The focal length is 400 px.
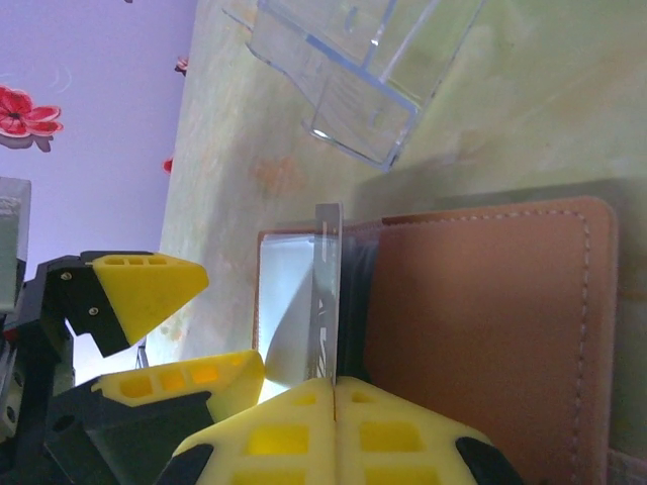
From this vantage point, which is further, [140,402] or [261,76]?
[261,76]

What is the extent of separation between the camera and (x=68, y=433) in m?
0.116

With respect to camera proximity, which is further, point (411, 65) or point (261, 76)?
point (261, 76)

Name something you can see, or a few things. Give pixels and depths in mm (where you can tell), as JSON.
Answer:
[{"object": "reddish-brown card holder", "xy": [485, 333], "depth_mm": 83}, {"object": "clear plastic stand", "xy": [344, 81]}]

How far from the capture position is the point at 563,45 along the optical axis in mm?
81

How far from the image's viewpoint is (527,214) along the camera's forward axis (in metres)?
0.079

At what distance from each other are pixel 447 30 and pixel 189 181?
39.2 centimetres

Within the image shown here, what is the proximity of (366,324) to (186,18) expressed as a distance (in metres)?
0.744

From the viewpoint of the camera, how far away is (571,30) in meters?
0.080

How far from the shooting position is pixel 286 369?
153mm

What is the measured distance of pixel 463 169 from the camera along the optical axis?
0.330ft

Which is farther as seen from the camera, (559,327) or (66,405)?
(66,405)

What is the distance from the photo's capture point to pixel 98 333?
0.226m

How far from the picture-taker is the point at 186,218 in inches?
17.16

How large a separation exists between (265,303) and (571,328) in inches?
4.85

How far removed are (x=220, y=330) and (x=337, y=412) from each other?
0.211 meters

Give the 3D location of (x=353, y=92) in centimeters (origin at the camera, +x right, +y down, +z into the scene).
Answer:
(1.1, -5.9, 15.5)

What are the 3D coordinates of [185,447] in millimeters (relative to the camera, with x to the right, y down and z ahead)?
(-23, 34, 64)
